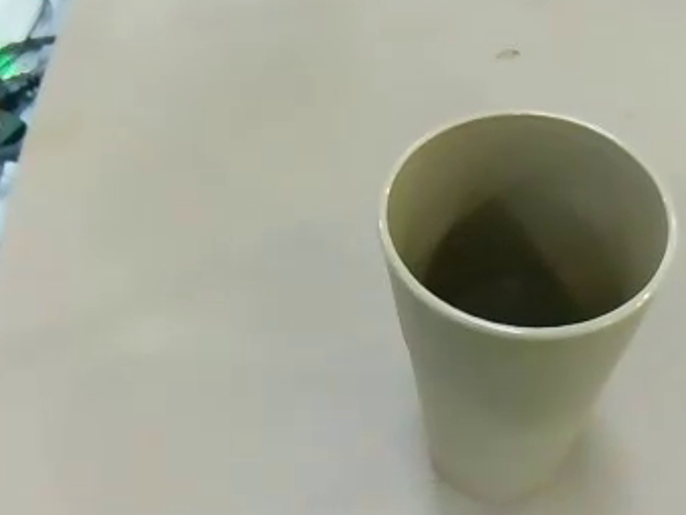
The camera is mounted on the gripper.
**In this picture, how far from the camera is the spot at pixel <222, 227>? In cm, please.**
42.8 cm.

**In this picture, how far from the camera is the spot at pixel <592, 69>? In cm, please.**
47.9 cm.

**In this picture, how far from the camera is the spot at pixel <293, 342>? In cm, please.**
37.3 cm.

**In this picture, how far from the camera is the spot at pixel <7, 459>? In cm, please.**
35.2 cm.

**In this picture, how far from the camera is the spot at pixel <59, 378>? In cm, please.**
37.9 cm.

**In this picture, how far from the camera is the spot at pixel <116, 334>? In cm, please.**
39.1 cm.

